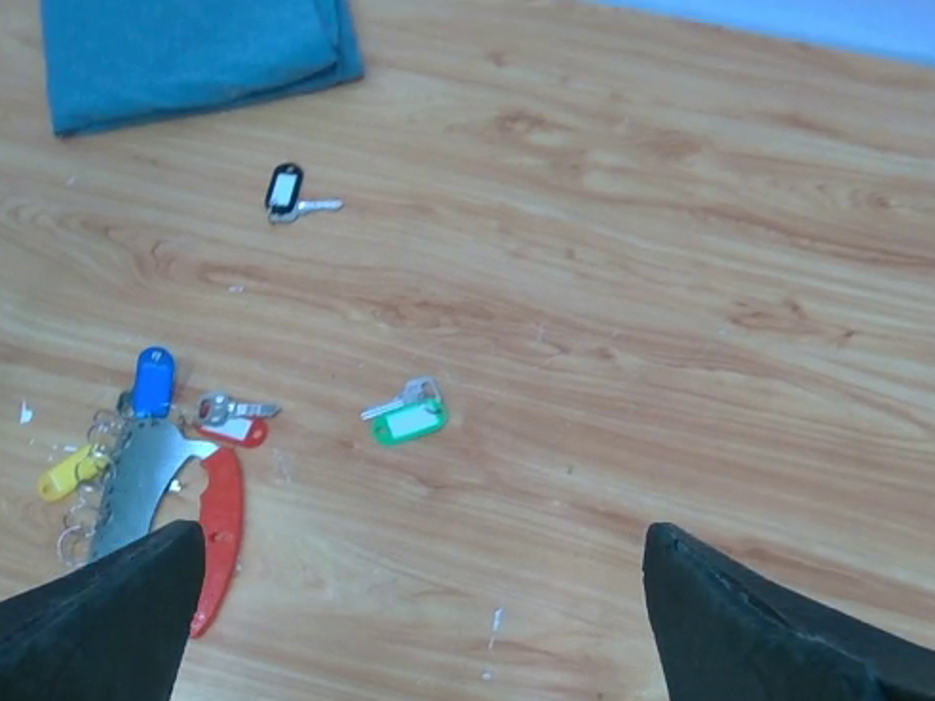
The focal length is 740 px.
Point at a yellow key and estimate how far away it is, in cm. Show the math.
Location: (84, 466)
Endpoints: (40, 493), (101, 454)
Size in the image = √((101 − 40)² + (493 − 454)²) = 72 px
True size ≈ 4.3 cm
Distance from the camera = focal length × true size / size in the image = 740 × 4.3 / 72 = 44.2 cm
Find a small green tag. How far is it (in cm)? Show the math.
Location: (422, 418)
Endpoints: (372, 433), (445, 411)
Size in the image = √((445 − 372)² + (433 − 411)²) = 76 px
True size ≈ 4.9 cm
Distance from the camera = focal length × true size / size in the image = 740 × 4.9 / 76 = 47.7 cm
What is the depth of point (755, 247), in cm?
53.5
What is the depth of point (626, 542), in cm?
45.3
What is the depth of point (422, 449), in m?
0.474
